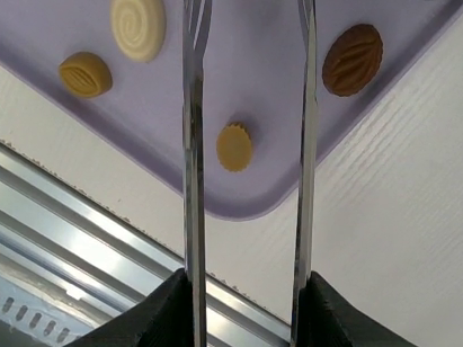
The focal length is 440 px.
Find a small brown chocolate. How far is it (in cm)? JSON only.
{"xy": [355, 56], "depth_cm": 20.9}
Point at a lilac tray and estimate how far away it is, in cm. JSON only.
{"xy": [32, 10], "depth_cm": 22.1}
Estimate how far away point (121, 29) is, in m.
0.212
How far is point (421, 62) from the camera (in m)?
0.222
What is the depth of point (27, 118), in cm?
25.1
